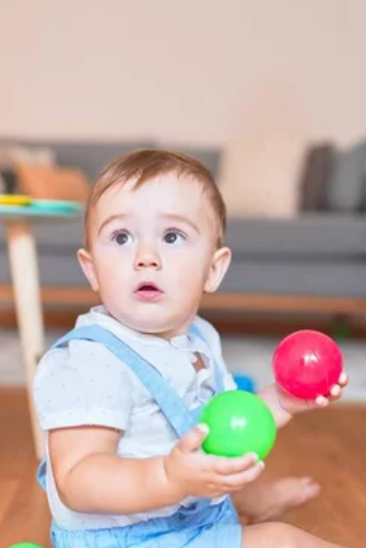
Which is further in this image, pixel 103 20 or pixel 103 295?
pixel 103 20

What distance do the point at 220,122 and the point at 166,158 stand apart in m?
3.75

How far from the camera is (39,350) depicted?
67.0 inches

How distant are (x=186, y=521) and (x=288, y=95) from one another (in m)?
3.86

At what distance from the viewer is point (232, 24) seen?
464cm

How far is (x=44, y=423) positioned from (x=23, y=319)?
0.82 meters

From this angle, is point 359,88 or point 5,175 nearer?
point 5,175

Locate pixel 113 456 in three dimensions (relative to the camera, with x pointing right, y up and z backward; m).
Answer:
(-0.07, -0.17, -0.87)

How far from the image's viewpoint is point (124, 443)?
978mm

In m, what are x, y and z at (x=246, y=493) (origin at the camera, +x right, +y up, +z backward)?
(0.09, -0.30, -1.27)

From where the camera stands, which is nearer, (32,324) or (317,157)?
(32,324)

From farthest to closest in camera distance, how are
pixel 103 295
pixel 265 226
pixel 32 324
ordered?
pixel 265 226, pixel 32 324, pixel 103 295

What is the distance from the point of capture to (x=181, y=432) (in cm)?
98

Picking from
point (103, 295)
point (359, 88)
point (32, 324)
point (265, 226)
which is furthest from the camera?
point (359, 88)

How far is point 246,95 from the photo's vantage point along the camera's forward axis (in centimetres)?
466

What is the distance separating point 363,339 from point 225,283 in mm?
865

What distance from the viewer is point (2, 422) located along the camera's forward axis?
6.48 feet

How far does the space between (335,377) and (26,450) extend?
90cm

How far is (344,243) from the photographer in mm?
3546

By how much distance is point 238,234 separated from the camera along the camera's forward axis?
11.5ft

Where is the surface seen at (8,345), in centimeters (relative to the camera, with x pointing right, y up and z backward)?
(-63, -26, -335)

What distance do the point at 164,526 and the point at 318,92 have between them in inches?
154

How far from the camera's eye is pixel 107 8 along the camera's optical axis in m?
4.65
